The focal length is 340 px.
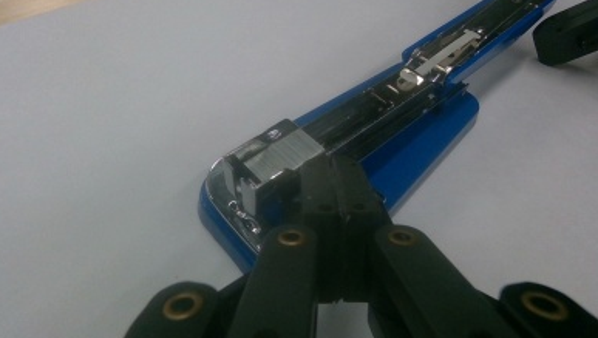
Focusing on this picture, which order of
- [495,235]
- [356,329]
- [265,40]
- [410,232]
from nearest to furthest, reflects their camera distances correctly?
[410,232], [356,329], [495,235], [265,40]

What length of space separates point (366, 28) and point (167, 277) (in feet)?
0.608

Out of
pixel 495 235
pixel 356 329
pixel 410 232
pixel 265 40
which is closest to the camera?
pixel 410 232

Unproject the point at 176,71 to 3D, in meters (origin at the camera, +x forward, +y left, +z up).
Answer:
(0.178, 0.066, 0.053)

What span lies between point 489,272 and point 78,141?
0.573ft

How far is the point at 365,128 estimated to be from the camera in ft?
0.388

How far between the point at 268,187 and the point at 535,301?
0.060 metres

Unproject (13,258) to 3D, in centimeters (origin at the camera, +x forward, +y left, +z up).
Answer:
(11.3, 9.8, -3.1)

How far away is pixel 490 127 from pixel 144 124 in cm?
16.7

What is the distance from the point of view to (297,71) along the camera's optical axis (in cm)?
18.3

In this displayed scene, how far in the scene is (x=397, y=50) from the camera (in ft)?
0.661

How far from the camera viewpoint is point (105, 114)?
15.6 centimetres

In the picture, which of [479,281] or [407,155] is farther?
[407,155]

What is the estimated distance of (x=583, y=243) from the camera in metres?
0.129

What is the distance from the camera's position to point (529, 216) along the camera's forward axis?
135 mm

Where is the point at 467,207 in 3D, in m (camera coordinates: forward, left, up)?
(0.136, -0.068, -0.016)

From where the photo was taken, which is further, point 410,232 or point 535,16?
point 535,16

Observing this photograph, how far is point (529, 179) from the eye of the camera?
14.6 centimetres

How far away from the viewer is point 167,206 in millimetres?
129

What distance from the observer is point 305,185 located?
82 millimetres

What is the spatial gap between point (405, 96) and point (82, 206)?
13.1 centimetres

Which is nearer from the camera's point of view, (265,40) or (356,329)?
(356,329)

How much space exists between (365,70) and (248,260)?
13.3 cm
